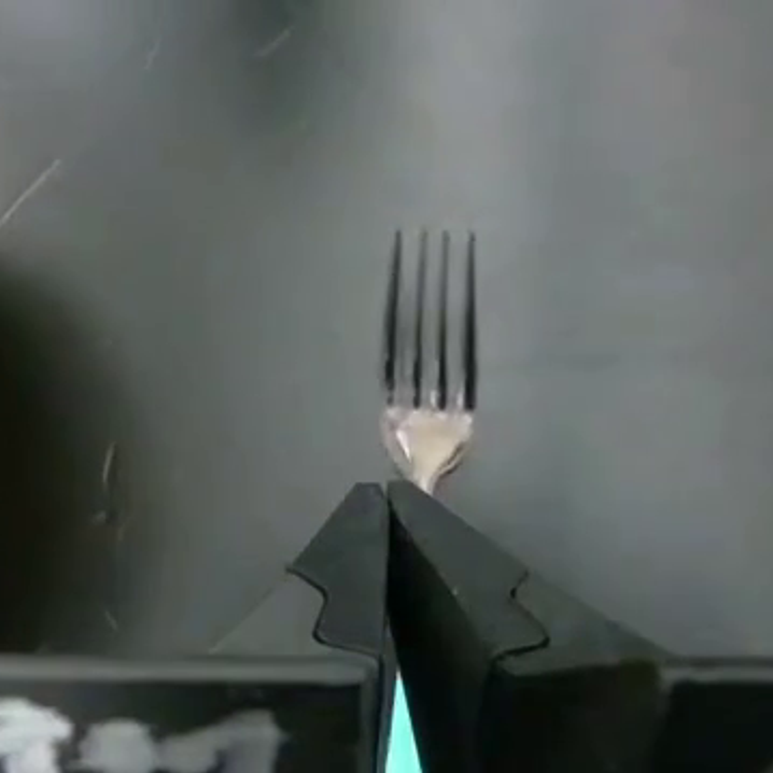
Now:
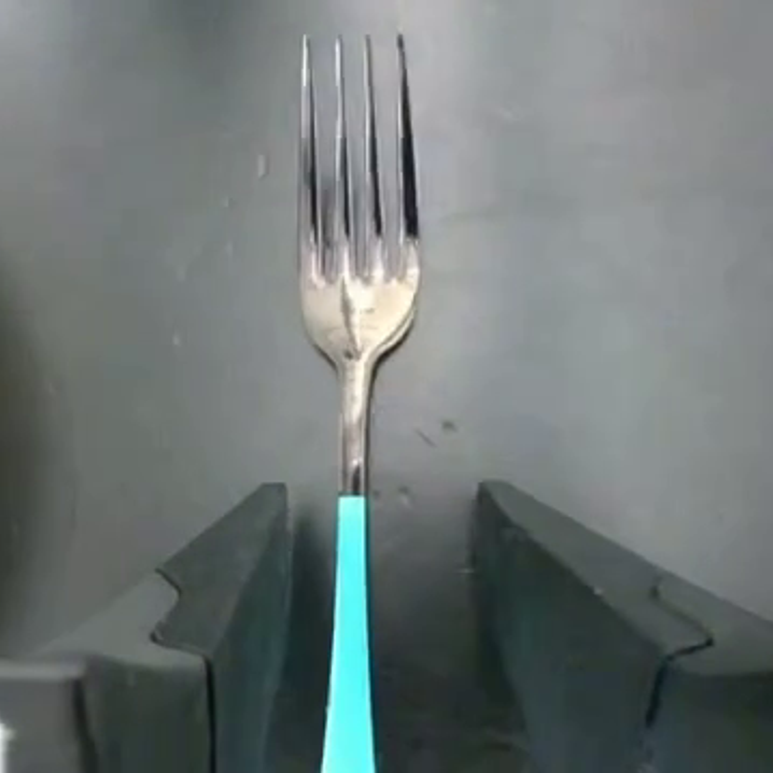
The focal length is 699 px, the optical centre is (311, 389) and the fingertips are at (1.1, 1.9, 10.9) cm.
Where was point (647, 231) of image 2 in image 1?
[658, 389]
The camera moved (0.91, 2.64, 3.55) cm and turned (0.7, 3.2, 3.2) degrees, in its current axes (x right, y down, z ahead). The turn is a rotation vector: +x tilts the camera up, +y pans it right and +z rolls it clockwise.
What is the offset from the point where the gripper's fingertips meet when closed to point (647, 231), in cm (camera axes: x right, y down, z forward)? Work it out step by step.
Match in image 1: (658, 389)
Lens distortion: small
With the camera's turn undone = (658, 389) rotated by (-0.7, -3.2, -3.2) degrees = (610, 380)
Shift in y = 380 - 231 = 149 px
Pixels from centre = 380 - 389 = -9 px
Depth = (focal length * move down - pixels from centre * move ahead) / shift = (699 * 2.64 - (-9) * 3.55) / 149 = (1845.36 - (-31.95)) / 149 = 1877.31 / 149 = 12.6 cm
Right of the camera = (x - centre x) * depth / focal length = (647 - 311) * 12.6 / 699 = 6.1 cm
Down from the camera = (y - centre y) * depth / focal length = (231 - 389) * 12.6 / 699 = -2.8 cm
Offset = (right, down, depth) - fingertips = (6.1, -2.8, 12.6) - (1.1, 1.9, 10.9) = (5.0, -4.7, 1.7) cm
Between the fingers? no
